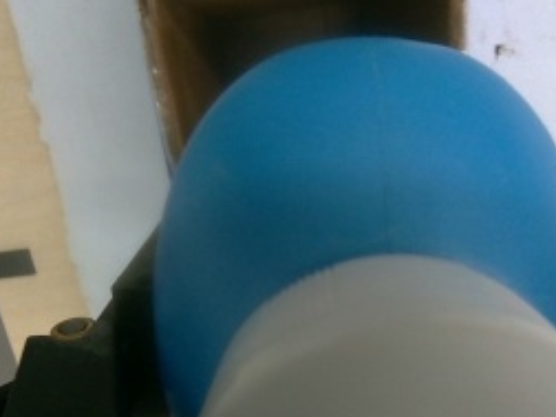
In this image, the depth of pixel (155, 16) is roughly 151 mm.
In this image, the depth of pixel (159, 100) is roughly 158 mm.
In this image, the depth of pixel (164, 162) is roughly 340 mm.
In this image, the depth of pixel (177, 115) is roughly 165 mm.
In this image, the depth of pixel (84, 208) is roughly 352 mm.
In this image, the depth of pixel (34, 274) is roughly 375 mm.
